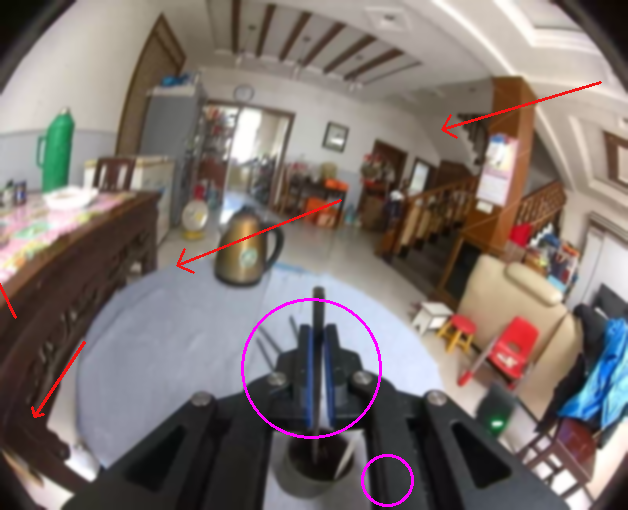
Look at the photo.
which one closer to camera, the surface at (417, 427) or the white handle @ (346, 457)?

surface at (417, 427)

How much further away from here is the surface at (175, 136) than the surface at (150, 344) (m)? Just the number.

1.71

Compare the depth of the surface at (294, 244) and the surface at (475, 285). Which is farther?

surface at (294, 244)

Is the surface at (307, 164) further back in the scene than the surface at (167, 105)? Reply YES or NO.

YES

